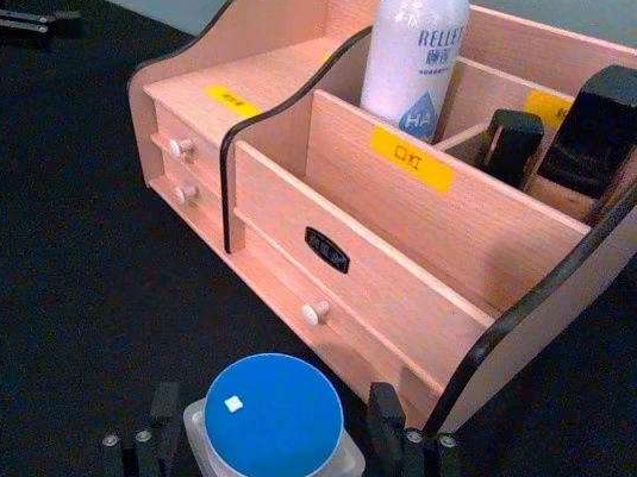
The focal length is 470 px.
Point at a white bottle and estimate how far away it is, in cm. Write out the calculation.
Location: (420, 48)
Edge pixels: (372, 30), (457, 55)
Size in pixels = √((457 − 372)² + (55 − 30)²) = 89 px
Actual size ≈ 4.3 cm
Depth = focal length × actual size ÷ size in pixels = 470 × 4.3 ÷ 89 = 22.7 cm
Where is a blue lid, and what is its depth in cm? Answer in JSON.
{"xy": [275, 421], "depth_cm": 17.0}
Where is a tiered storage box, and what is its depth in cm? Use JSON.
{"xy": [436, 261], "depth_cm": 24.7}
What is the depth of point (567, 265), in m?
0.167
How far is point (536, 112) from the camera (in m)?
0.232
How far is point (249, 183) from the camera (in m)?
0.262
